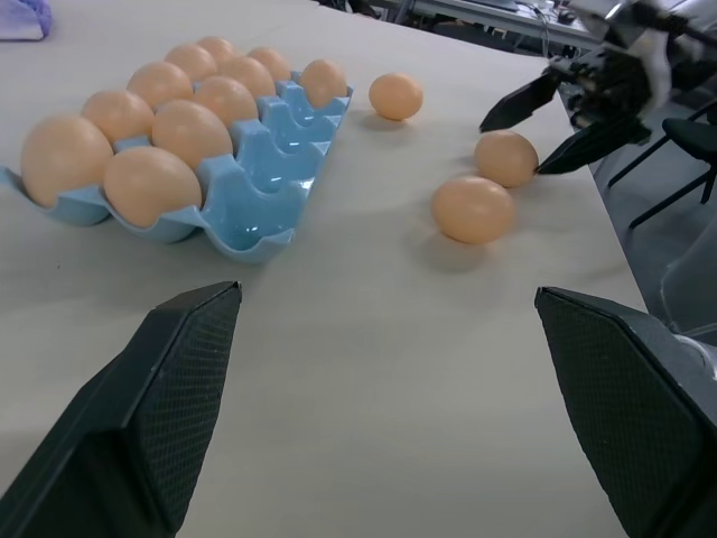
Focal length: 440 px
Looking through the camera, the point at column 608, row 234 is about 30.5 cm away.
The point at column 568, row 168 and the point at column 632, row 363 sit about 28.2 cm from each other.
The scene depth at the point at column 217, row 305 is 8.7 cm.
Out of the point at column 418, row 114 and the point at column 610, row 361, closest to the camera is the point at column 610, row 361.
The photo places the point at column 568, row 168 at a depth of 31.4 cm.
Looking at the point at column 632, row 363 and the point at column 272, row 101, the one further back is the point at column 272, row 101.
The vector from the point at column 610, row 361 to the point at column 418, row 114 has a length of 38.0 cm.
